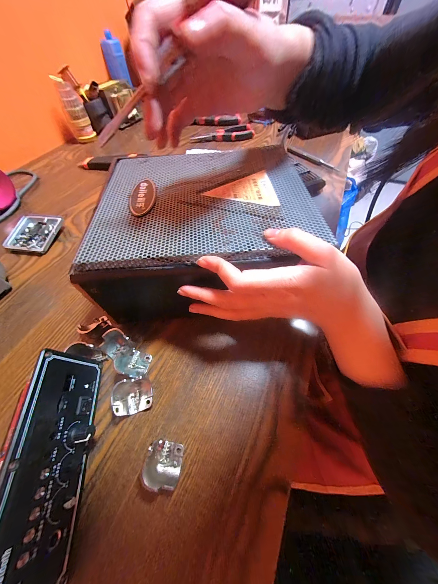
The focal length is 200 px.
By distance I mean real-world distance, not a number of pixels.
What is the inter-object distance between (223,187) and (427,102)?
234 mm

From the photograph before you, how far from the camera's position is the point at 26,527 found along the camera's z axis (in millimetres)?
127

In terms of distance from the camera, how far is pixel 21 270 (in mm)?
296

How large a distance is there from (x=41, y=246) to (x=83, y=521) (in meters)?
0.341

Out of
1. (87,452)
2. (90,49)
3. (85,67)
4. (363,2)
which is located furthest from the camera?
(363,2)

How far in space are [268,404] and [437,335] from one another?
145 millimetres

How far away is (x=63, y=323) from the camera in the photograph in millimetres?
249

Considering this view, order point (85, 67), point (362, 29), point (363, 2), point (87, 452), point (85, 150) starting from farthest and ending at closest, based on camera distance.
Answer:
point (363, 2) → point (85, 67) → point (85, 150) → point (362, 29) → point (87, 452)

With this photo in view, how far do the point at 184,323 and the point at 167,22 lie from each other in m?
0.235

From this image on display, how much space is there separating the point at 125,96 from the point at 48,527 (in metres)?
0.803

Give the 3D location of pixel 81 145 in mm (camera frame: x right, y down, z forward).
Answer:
(-345, -367, 502)

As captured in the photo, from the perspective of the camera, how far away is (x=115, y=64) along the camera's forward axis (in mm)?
603

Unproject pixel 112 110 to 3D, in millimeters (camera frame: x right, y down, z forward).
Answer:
(-290, -497, 546)

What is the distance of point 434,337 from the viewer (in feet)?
0.483

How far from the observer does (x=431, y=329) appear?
0.491 ft

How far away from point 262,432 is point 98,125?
0.773 m

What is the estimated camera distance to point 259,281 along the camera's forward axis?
0.148 metres

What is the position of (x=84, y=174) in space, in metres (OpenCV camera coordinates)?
(-0.303, -0.264, 0.448)

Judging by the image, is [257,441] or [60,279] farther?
[60,279]

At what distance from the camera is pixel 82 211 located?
0.370m

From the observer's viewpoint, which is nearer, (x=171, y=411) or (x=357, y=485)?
(x=171, y=411)

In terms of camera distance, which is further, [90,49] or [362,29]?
[90,49]

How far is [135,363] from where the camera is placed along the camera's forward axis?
217mm
